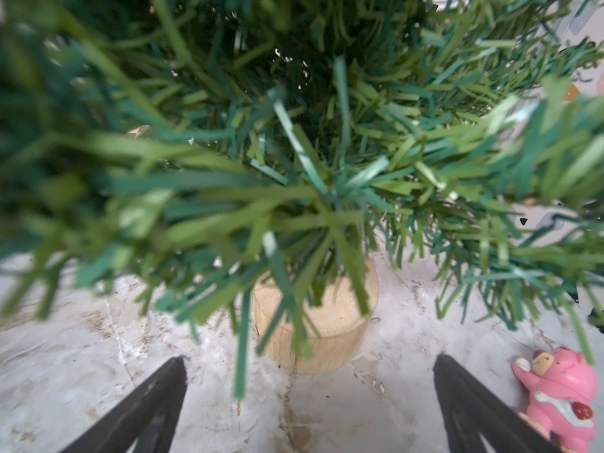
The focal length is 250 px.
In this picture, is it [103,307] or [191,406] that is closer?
[191,406]

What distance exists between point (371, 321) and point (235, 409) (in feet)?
0.392

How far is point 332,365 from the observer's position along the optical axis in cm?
18.1

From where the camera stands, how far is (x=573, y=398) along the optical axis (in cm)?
15.9

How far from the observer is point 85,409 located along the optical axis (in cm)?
16.2

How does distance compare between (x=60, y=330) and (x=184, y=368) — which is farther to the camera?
(x=60, y=330)

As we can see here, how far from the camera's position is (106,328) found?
200 millimetres

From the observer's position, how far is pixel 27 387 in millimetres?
169

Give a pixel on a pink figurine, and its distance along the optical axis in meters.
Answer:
(557,392), 0.164 meters

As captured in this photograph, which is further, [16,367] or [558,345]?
[558,345]

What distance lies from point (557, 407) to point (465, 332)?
0.216ft

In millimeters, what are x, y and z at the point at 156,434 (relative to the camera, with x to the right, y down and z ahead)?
(-46, 62, 82)

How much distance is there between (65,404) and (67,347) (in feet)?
0.128

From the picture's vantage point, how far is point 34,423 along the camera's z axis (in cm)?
15.6

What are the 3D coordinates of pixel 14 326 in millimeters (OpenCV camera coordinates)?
(-214, 70, 197)

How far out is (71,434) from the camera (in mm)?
153

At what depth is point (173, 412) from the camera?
8.9cm

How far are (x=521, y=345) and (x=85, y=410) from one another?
323 mm
